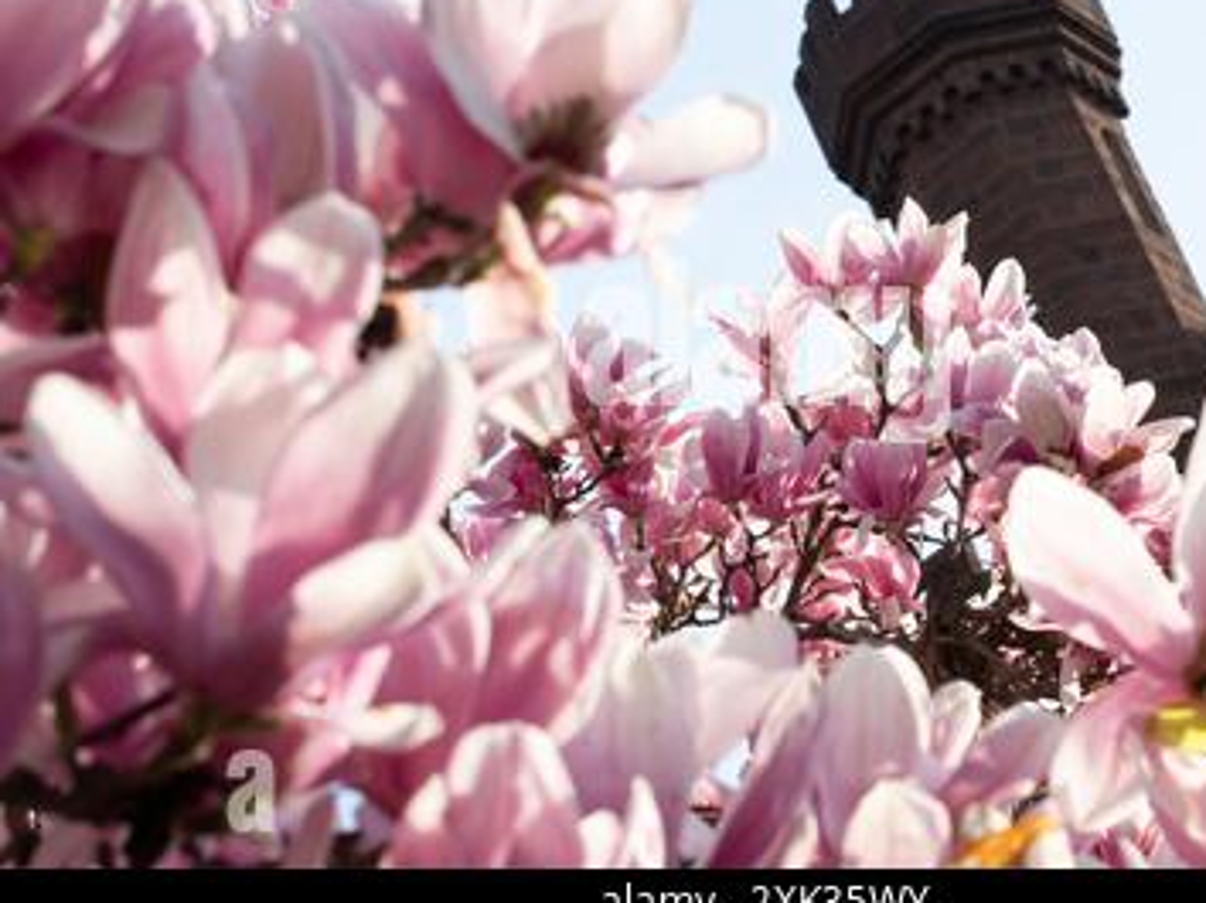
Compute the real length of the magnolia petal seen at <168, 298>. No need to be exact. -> Roughly 8 cm at its longest.
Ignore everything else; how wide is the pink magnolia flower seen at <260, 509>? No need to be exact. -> Close to 11 cm.
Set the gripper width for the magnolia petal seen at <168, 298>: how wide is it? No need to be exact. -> 3 cm
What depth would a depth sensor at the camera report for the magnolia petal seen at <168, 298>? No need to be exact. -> The camera is 78 cm from the magnolia petal seen at <168, 298>.
